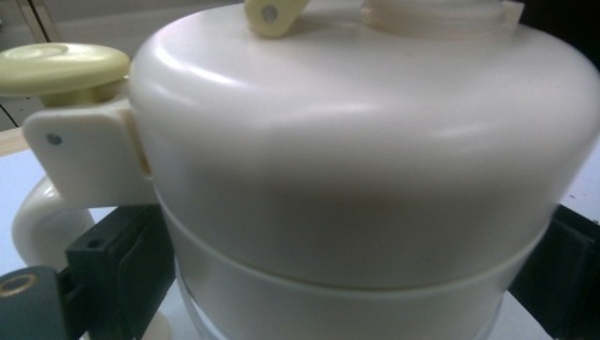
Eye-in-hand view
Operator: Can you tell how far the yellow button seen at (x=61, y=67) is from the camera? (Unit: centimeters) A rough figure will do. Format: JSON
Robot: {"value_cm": 5}
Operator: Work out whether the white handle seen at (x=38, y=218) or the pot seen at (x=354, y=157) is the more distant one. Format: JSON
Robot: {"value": "white handle"}
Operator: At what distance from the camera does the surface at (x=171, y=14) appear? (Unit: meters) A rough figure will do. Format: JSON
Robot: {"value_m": 1.25}
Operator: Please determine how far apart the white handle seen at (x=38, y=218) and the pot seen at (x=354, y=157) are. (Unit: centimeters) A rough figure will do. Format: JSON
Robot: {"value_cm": 6}
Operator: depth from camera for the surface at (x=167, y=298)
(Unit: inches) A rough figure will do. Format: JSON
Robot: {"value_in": 5}
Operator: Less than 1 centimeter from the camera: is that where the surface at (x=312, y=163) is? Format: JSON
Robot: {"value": false}
